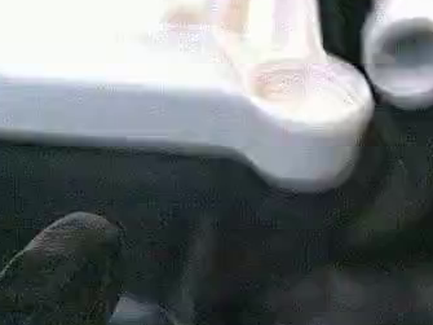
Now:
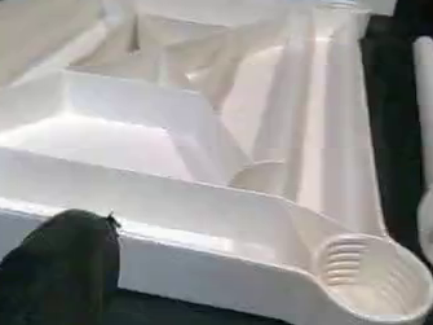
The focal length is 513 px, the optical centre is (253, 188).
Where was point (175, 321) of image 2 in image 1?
[113, 159]
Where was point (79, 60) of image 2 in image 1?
out of view
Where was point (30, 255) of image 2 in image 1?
on the gripper
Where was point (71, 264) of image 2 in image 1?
on the gripper
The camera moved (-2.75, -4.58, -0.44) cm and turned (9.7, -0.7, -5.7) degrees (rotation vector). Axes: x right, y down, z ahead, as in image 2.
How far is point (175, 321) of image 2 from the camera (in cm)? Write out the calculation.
In image 1: (113, 159)
Lens distortion: small
Corrected for the turn = (113, 159) rotated by (-9.7, 0.7, 5.7) degrees = (119, 232)
Shift in y = 232 - 321 = -89 px
Pixels from centre = 232 - 188 = 44 px
Depth = (focal length * move down - pixels from centre * move ahead) / shift = (513 * (-4.58) - 44 * (-0.44)) / (-89) = (-2349.54 - (-19.36)) / (-89) = -2330.18 / (-89) = 26.2 cm
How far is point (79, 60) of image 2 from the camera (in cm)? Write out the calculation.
In image 1: out of view, so can't triangulate
Depth by eye: about 48.7 cm
